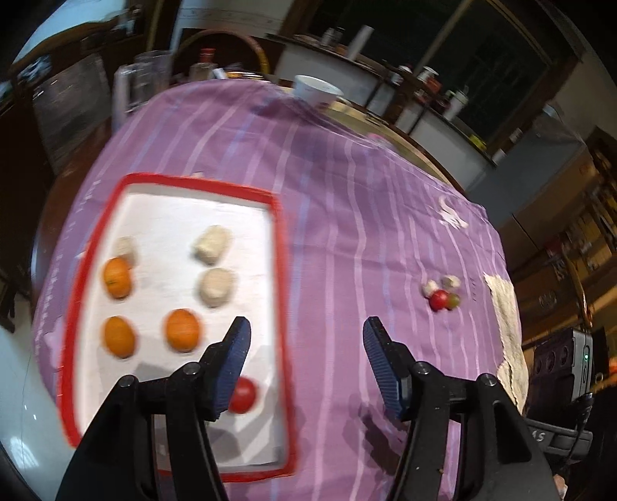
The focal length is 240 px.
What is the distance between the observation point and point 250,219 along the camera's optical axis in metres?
0.280

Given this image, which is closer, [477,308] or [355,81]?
[477,308]

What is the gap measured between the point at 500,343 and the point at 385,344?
0.499m

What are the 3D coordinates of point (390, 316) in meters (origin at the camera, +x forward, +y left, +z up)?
(0.285, -0.108, -0.074)

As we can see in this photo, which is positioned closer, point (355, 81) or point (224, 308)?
point (224, 308)

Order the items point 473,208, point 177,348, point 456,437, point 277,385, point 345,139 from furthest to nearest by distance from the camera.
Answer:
point 473,208, point 345,139, point 456,437, point 277,385, point 177,348

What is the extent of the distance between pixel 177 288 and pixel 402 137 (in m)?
0.996

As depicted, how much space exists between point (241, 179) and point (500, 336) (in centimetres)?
59.5

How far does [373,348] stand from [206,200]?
0.256m

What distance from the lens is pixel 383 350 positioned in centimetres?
8.7

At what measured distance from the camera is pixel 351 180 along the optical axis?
1.351ft

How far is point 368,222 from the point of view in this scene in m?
0.361

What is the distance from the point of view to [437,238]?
43.3cm

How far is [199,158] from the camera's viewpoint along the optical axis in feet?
0.925

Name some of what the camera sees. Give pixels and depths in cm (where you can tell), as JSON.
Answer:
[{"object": "glass jug", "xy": [144, 82]}, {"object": "white bowl", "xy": [317, 89], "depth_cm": 38.4}, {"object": "green fruit", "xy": [453, 301], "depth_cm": 33.5}, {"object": "red-rimmed white tray", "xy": [276, 216], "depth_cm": 27.2}, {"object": "beige cloth", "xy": [506, 320], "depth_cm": 38.9}, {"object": "red fruit", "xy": [243, 394], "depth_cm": 15.9}]

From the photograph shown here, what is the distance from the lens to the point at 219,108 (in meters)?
0.332

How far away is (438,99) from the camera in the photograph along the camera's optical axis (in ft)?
3.854

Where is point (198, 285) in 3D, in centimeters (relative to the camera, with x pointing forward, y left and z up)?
(21.6, 10.7, -2.6)
